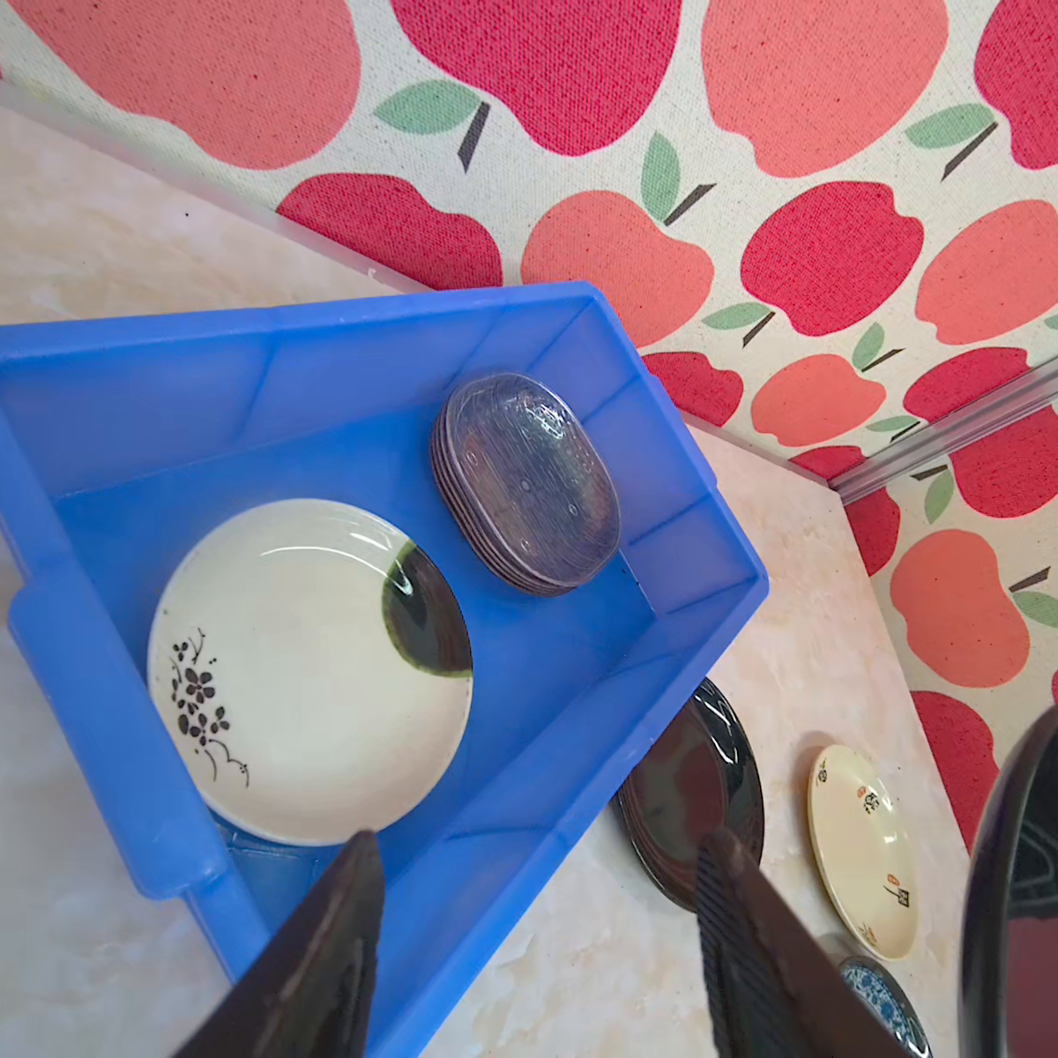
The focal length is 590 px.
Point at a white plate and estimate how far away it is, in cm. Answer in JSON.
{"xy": [311, 659], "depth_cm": 28.7}
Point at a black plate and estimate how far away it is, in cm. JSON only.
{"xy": [693, 784], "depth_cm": 41.6}
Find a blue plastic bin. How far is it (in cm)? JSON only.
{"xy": [129, 428], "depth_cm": 24.3}
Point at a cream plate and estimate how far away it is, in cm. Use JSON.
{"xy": [864, 853], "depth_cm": 51.9}
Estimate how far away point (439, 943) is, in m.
0.204
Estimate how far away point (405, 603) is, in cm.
32.4
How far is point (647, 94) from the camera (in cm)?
40.5
